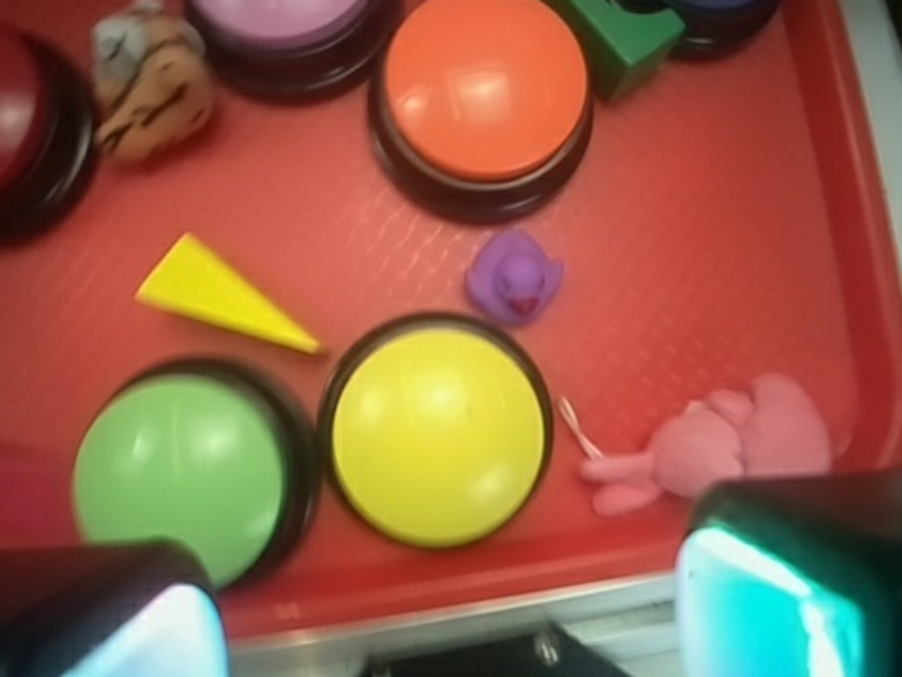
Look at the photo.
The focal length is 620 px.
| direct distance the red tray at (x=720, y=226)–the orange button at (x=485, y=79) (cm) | 11.4 |
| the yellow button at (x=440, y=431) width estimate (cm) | 7.2 |
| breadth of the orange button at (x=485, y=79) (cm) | 7.2 |
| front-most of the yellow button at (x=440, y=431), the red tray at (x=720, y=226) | yellow button |
